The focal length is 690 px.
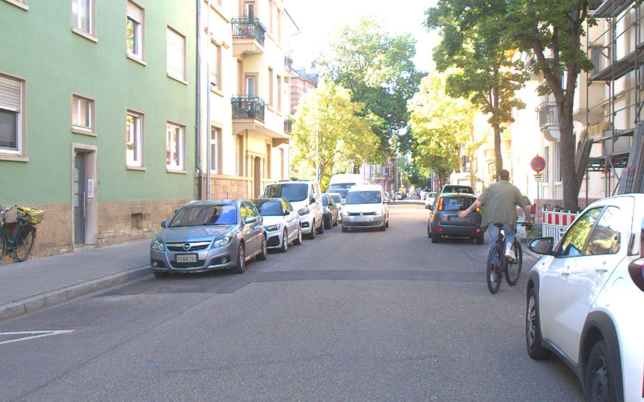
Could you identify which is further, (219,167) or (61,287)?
(219,167)

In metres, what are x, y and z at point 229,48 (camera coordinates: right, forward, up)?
(-3.99, 29.85, 6.25)

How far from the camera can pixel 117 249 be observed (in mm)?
17637

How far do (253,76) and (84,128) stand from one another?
1630 cm

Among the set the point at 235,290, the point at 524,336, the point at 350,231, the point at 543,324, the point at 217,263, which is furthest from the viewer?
the point at 350,231

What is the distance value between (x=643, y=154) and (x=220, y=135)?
18.2 meters

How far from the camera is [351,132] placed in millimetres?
65602

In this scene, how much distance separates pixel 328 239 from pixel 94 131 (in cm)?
858

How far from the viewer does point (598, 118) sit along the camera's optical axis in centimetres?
2564

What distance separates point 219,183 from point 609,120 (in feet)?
49.7

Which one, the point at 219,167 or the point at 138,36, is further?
the point at 219,167

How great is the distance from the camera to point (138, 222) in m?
20.5

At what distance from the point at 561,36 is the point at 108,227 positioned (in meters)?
14.1

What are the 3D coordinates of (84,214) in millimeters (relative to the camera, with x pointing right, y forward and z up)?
(-5935, 17491, -313)

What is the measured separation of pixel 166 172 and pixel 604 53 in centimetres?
1617

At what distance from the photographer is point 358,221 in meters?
27.2

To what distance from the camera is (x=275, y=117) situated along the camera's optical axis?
115ft

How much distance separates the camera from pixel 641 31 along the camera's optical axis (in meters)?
19.7

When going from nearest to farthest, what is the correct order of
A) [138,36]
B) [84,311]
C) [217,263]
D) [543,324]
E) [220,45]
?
[543,324] < [84,311] < [217,263] < [138,36] < [220,45]

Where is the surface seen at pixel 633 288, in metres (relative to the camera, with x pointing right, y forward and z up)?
(1.79, 3.92, -0.48)

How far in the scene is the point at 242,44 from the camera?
30607mm

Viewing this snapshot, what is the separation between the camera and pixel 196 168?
83.6 ft
